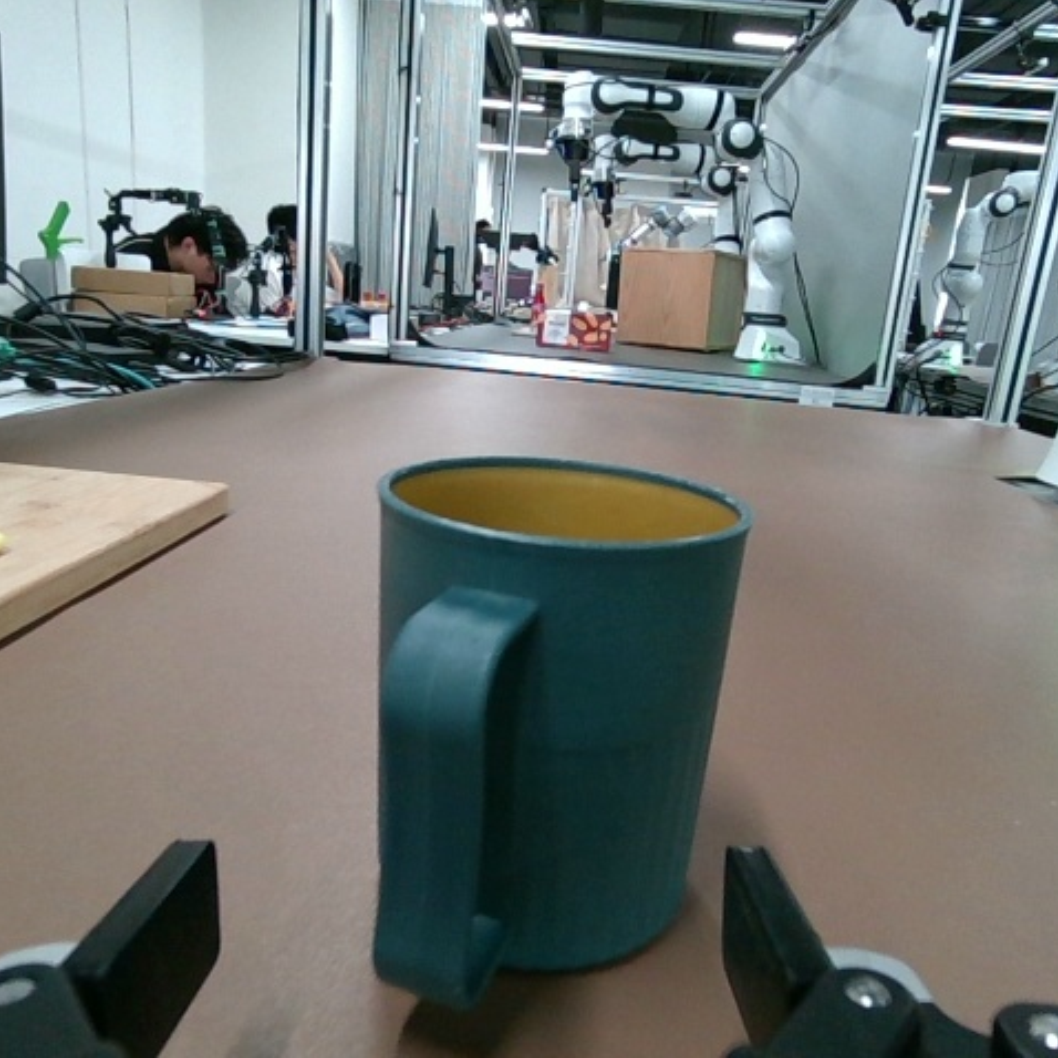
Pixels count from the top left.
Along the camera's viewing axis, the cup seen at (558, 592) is 151 mm out.
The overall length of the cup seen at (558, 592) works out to 119 mm.
